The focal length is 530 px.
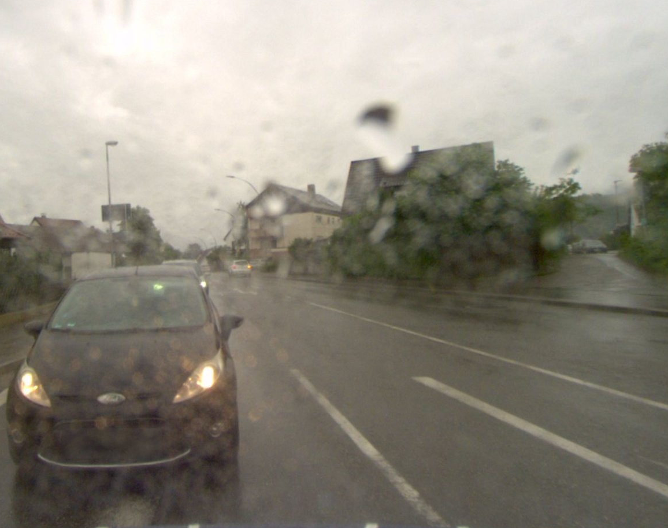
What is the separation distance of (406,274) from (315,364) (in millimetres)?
17777

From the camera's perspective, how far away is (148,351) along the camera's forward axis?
151 inches

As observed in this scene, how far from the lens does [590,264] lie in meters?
28.2

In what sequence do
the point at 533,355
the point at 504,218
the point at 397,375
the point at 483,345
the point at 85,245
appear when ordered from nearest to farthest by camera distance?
the point at 397,375 → the point at 533,355 → the point at 483,345 → the point at 504,218 → the point at 85,245

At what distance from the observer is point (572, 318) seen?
1352 centimetres

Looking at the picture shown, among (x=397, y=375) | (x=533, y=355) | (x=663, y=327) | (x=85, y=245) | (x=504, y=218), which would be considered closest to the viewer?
(x=397, y=375)

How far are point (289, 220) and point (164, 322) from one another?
212 ft

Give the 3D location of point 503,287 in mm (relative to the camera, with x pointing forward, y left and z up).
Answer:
(20902, -5533, -817)

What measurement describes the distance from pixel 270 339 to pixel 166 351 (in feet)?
20.9

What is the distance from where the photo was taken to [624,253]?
31.9 m

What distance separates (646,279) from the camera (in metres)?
20.8

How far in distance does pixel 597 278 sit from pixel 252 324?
545 inches

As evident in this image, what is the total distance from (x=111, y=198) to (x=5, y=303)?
16.4 m

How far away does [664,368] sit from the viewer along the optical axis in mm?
8369

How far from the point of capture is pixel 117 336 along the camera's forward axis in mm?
5141

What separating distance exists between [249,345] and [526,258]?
653 inches

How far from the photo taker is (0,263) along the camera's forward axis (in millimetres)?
10886

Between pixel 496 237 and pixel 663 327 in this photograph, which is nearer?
pixel 663 327

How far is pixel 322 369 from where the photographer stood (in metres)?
7.71

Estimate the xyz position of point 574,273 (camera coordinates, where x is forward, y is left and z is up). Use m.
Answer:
(23.59, -8.69, -0.38)

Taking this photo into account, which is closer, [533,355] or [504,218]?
[533,355]

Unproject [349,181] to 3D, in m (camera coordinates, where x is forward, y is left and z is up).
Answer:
(43.17, -0.59, 6.52)
